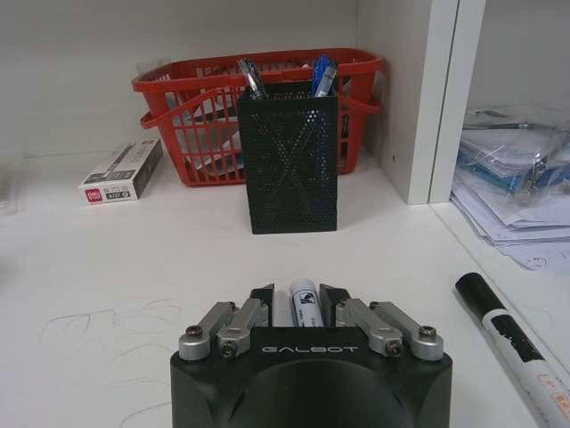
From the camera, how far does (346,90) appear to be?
1.096 feet

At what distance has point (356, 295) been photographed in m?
0.227

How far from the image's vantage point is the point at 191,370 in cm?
11.3

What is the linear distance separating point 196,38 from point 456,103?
34.3cm

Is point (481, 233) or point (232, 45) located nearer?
point (481, 233)

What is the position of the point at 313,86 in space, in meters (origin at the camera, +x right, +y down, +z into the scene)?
(0.027, -0.108, 0.287)

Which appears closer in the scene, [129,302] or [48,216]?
[129,302]

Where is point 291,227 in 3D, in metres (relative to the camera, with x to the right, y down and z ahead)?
(0.009, 0.009, 0.292)

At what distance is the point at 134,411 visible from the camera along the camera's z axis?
0.170 metres

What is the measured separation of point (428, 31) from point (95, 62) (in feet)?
1.397

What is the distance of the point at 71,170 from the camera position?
0.470 m

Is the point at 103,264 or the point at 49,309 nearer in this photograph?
the point at 49,309

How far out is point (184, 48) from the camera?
0.462m

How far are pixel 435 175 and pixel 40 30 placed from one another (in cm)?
51.0

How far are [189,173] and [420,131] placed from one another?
236 millimetres

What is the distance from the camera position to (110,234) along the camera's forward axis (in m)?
0.319

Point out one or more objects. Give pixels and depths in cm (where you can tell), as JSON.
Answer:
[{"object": "marker", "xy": [303, 304], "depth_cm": 20.6}, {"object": "mesh cup", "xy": [294, 157]}]

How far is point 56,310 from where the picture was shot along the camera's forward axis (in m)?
0.236
